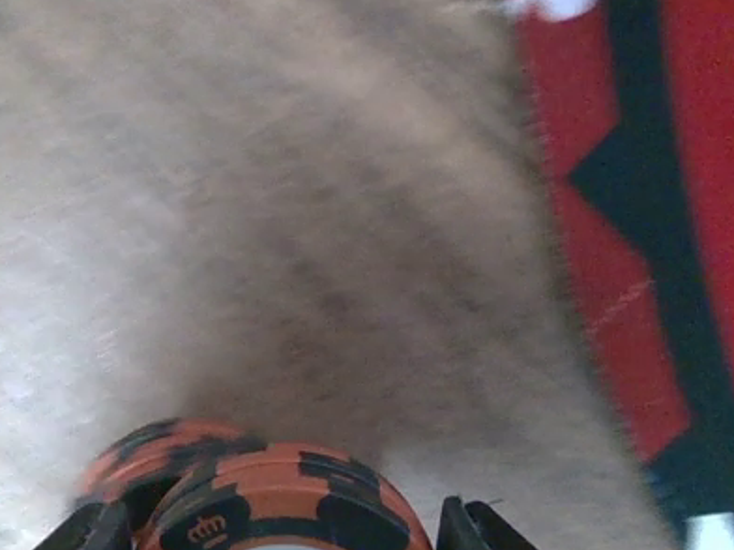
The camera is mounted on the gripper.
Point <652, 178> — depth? The z-distance from the camera to point <652, 178> is 0.112 meters.
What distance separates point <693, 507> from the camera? The image puts point <693, 507> at a depth of 0.123 meters.
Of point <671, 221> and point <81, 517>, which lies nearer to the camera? In the comparison between point <671, 221> and point <81, 517>, the closer to the camera is point <81, 517>.
